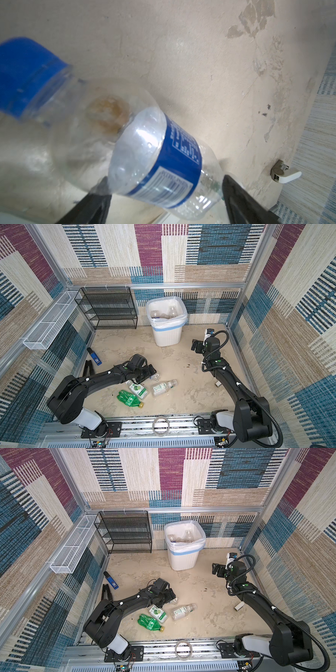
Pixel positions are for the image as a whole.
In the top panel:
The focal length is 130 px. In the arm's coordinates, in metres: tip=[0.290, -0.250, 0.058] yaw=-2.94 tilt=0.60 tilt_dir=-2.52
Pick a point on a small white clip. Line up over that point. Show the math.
Small white clip: at (286, 174)
Where the gripper would land: (143, 153)
Offset right in the picture ≈ 0.385 m
Offset up in the picture ≈ -0.169 m
Picture right, in the arm's axes = (cos(yaw), sin(yaw)) = (cos(-2.94), sin(-2.94)) = (-0.980, -0.200)
Picture up, in the arm's axes = (-sin(yaw), cos(yaw)) = (0.200, -0.980)
Move = offset right × picture right + offset up × picture up = 0.385 × (-0.980, -0.200) + (-0.169) × (0.200, -0.980) = (-0.411, 0.089) m
Target = tip + move = (0.290, -0.250) + (-0.411, 0.089) = (-0.121, -0.161) m
Distance to move = √((-0.411)² + 0.089²) = 0.421 m
Already lined up (within 0.02 m)? 0.421 ≥ 0.02, so no
